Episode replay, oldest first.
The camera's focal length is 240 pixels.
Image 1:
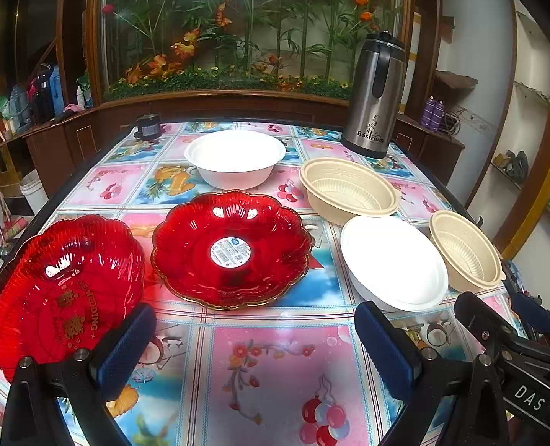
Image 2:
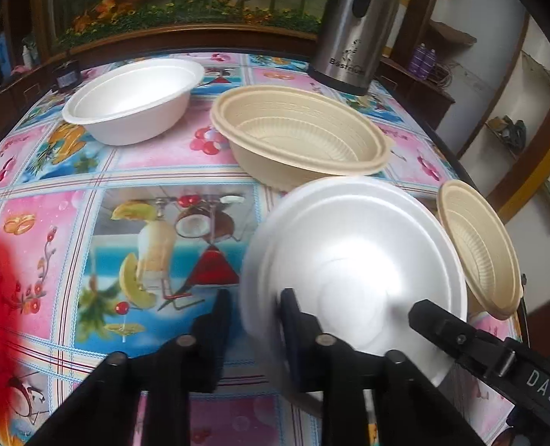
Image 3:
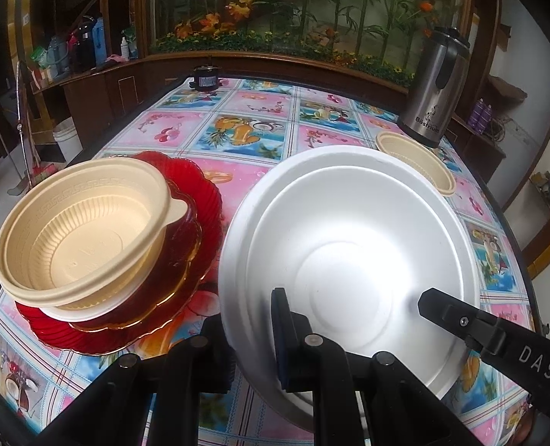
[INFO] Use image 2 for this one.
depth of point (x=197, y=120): 229 mm.
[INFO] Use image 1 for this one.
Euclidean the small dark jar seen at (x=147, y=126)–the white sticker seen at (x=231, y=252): 418 mm.
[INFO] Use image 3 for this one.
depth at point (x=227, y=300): 84 mm.
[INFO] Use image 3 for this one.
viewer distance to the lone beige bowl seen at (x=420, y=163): 333 mm.
